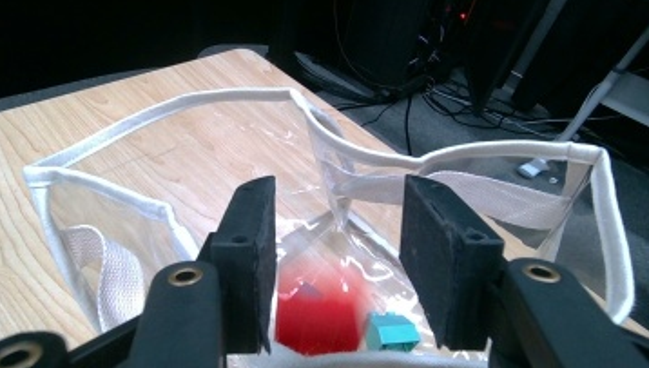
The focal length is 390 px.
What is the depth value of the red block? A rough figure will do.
Somewhere near 322 mm.
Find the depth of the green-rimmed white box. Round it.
I can't find the green-rimmed white box in this picture.
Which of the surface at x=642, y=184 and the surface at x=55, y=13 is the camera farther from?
The surface at x=642, y=184 is further.
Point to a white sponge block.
I don't see the white sponge block anywhere in the frame.
